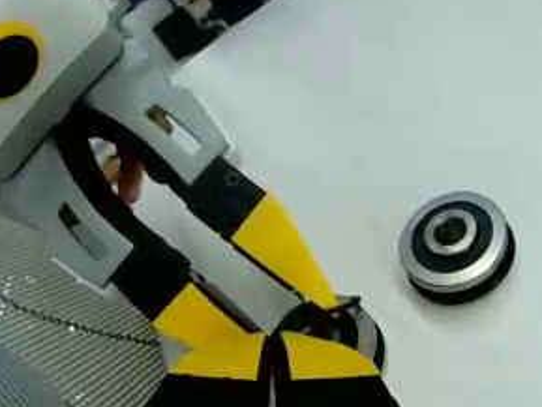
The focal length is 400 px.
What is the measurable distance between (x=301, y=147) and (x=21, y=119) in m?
0.175

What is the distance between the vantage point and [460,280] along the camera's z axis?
122 mm

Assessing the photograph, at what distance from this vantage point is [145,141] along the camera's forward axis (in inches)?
5.37

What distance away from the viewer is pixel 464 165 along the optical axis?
0.172 metres

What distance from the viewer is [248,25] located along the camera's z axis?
51.5 centimetres

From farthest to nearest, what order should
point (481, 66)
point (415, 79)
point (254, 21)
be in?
point (254, 21) → point (415, 79) → point (481, 66)

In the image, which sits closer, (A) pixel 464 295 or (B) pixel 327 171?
(A) pixel 464 295

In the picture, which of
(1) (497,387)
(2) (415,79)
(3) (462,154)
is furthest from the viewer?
(2) (415,79)

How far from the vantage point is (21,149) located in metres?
0.126

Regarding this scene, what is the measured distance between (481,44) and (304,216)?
0.162 m

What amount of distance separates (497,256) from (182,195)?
4.37 inches

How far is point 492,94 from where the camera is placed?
7.40 inches

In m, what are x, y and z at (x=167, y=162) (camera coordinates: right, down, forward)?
(-0.036, -0.014, 0.135)

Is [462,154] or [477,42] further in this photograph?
[477,42]

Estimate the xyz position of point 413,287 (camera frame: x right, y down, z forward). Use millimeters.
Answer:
(56, 35, 150)

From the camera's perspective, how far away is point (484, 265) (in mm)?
119

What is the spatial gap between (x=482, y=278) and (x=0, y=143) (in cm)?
16.9

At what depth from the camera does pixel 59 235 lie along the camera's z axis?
0.434 ft

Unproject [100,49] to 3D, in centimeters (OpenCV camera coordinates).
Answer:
(-6.1, -5.3, 12.5)

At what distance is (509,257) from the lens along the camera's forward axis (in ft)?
0.401

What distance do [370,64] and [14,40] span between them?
0.798ft

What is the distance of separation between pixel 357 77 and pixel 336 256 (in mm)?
150

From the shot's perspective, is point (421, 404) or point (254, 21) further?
point (254, 21)
